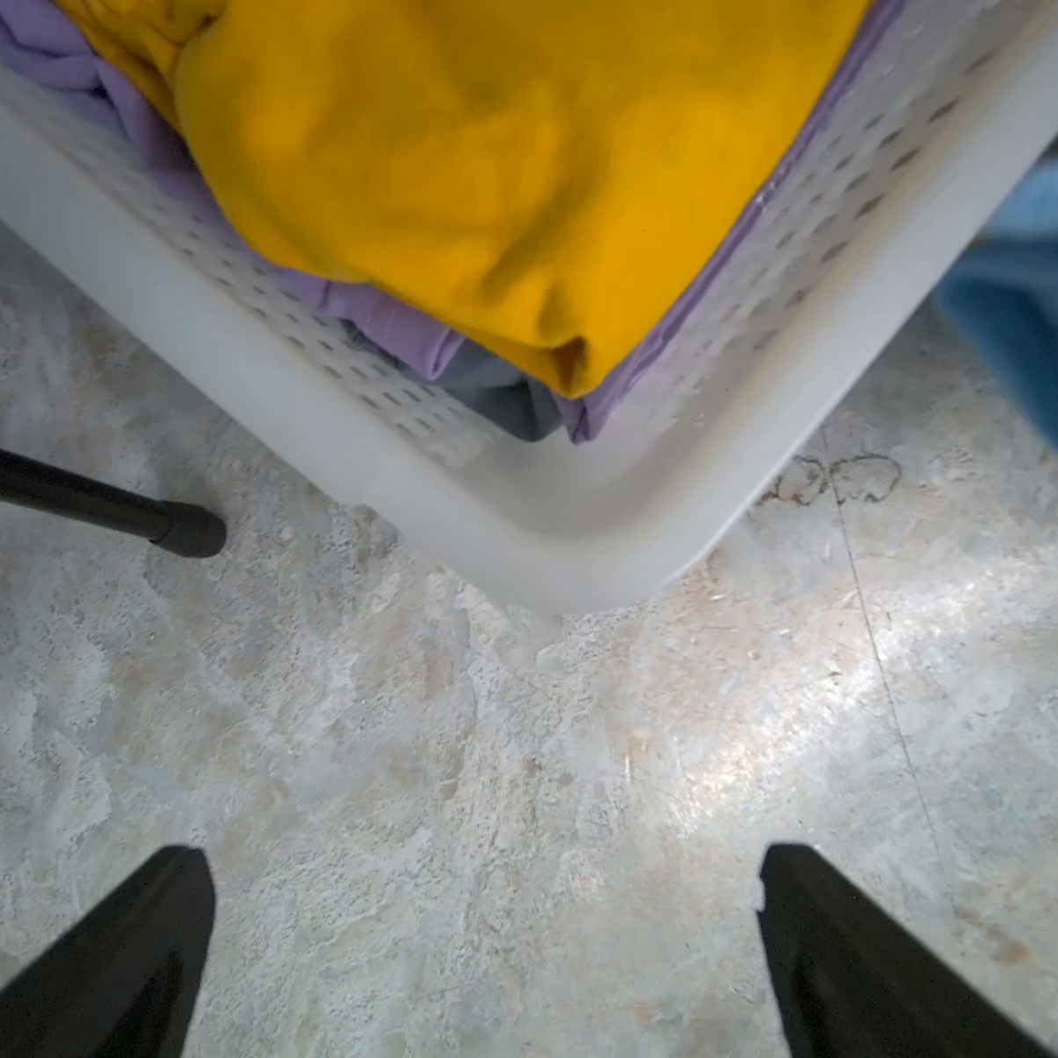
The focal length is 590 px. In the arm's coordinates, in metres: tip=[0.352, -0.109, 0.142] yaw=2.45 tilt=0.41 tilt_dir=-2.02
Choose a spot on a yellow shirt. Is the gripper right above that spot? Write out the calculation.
Yellow shirt: at (513, 160)
Where the gripper would land: (522, 647)
Error right in the picture ≈ 0.003 m
Error up in the picture ≈ 0.117 m
Picture right, in the arm's axes = (cos(yaw), sin(yaw)) = (cos(2.45), sin(2.45)) = (-0.770, 0.638)
Picture up, in the arm's axes = (-sin(yaw), cos(yaw)) = (-0.638, -0.770)
Move = error right × picture right + error up × picture up = 0.003 × (-0.770, 0.638) + 0.117 × (-0.638, -0.770) = (-0.077, -0.088) m
Target = tip + move = (0.352, -0.109) + (-0.077, -0.088) = (0.275, -0.197) m
Distance to move = √((-0.077)² + (-0.088)²) = 0.117 m
Lined up (within 0.02 m)? 0.117 ≥ 0.02, so no
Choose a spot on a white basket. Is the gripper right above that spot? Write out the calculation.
White basket: at (572, 526)
Where the gripper would land: (522, 647)
Error right in the picture ≈ 0.015 m
Error up in the picture ≈ 0.050 m
Picture right, in the arm's axes = (cos(yaw), sin(yaw)) = (cos(2.45), sin(2.45)) = (-0.770, 0.638)
Picture up, in the arm's axes = (-sin(yaw), cos(yaw)) = (-0.638, -0.770)
Move = error right × picture right + error up × picture up = 0.015 × (-0.770, 0.638) + 0.050 × (-0.638, -0.770) = (-0.043, -0.029) m
Target = tip + move = (0.352, -0.109) + (-0.043, -0.029) = (0.309, -0.138) m
Distance to move = √((-0.043)² + (-0.029)²) = 0.052 m
Lined up (within 0.02 m)? 0.052 ≥ 0.02, so no
